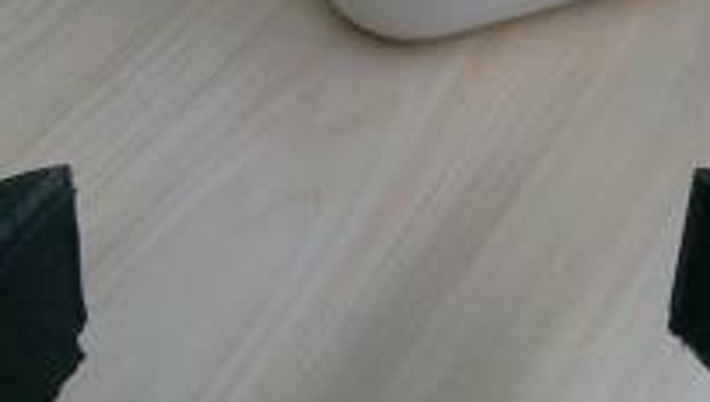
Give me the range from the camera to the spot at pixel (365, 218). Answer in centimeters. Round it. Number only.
23

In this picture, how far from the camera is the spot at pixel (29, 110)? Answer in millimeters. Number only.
237

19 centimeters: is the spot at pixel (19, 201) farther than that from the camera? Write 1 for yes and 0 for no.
0

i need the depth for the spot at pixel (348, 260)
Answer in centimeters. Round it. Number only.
22

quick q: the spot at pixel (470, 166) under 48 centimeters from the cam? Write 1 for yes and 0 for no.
1

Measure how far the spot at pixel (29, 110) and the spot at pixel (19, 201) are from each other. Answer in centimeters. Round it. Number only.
17

